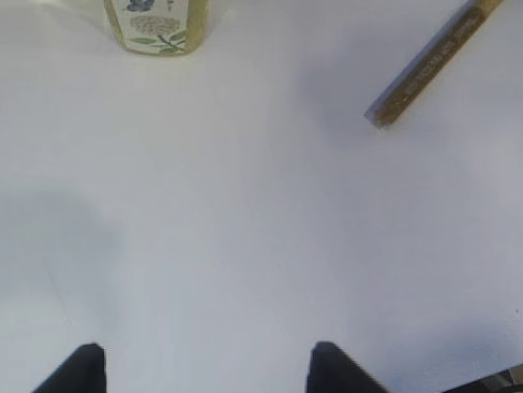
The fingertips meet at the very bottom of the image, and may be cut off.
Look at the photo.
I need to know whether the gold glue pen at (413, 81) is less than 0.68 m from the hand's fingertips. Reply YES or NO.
YES
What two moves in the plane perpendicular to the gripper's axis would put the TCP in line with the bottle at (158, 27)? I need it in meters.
To center the bottle at (158, 27) on the tool axis, the gripper moves 0.025 m to the left and 0.078 m up.
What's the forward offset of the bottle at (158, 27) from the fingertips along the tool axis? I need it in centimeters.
It's 21.6 cm.
